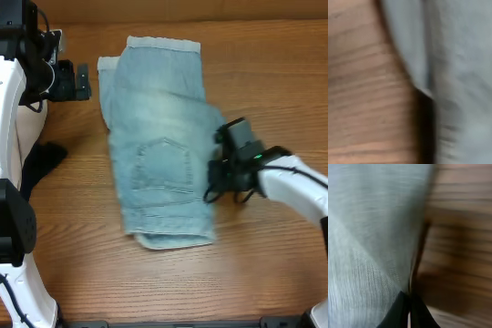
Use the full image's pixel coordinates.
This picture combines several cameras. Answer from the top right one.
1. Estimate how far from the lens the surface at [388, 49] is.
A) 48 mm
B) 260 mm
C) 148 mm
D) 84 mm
B
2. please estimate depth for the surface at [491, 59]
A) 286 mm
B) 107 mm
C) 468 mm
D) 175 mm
A
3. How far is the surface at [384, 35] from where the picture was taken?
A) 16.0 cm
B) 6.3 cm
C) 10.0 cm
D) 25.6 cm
D
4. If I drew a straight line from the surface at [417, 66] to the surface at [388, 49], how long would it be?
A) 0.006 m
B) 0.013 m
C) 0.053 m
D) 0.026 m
D
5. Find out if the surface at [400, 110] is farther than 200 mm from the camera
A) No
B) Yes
B
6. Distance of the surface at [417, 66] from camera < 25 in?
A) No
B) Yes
B
